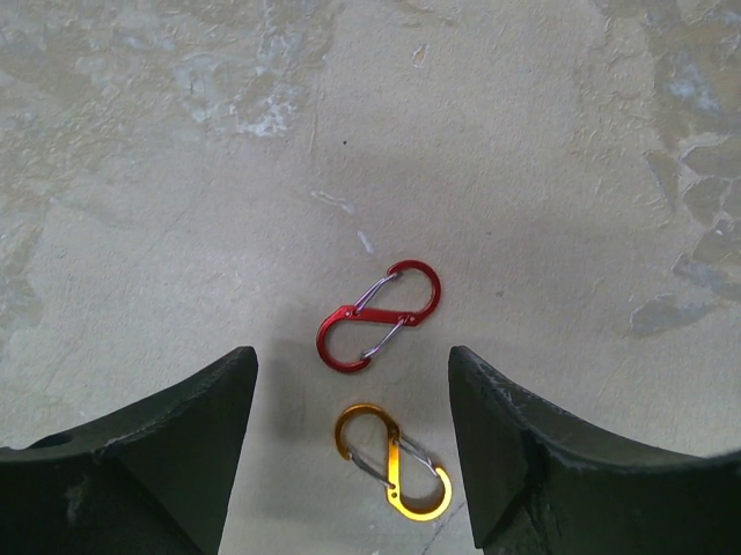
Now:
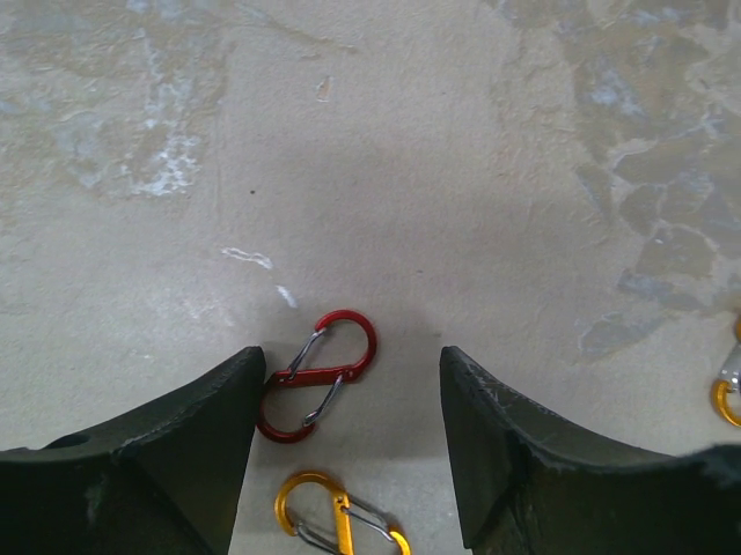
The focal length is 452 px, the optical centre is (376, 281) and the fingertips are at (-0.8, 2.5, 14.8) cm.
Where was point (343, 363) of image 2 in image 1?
[406, 309]
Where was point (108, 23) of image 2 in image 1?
out of view
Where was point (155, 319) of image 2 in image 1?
[244, 248]
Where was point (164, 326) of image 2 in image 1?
[252, 255]
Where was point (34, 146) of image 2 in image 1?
[156, 80]
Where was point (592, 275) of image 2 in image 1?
[650, 256]
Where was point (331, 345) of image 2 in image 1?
[399, 290]
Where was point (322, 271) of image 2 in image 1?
[400, 222]
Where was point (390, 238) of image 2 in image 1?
[466, 199]
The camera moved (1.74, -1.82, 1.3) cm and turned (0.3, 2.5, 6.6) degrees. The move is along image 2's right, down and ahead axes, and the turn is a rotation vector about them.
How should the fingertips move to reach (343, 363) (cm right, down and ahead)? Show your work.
In image 1: (406, 309)
Lens distortion: small
Corrected for the turn = (406, 309) rotated by (-0.3, -2.5, -6.6) degrees = (389, 309)
Parallax in y = 309 - 363 = -54 px
Pixels from centre = 309 - 281 = 28 px
Depth = (focal length * move down - pixels from centre * move ahead) / parallax = (452 * (-1.82) - 28 * 1.3) / (-54) = (-822.64 - 36.4) / (-54) = -859.04 / (-54) = 15.9 cm
Right of the camera = (x - centre x) * depth / focal length = (343 - 376) * 15.9 / 452 = -1.2 cm
Down from the camera = (y - centre y) * depth / focal length = (363 - 281) * 15.9 / 452 = 2.9 cm
From the fingertips = (right, down, depth) - fingertips = (-1.2, 2.9, 15.9) - (-0.8, 2.5, 14.8) = (-0.4, 0.4, 1.1) cm
Between the fingers? maybe
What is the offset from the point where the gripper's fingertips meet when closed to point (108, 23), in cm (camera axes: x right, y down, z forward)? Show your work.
In image 1: out of view, so can't triangulate
Depth by eye ≈ 15.1 cm
Right of the camera ≈ -9.1 cm
Down from the camera ≈ -8.8 cm
From the fingertips = (right, down, depth) - fingertips = (-9.1, -8.8, 15.1) - (-0.8, 2.5, 14.8) = (-8.3, -11.3, 0.3) cm
Between the fingers? no
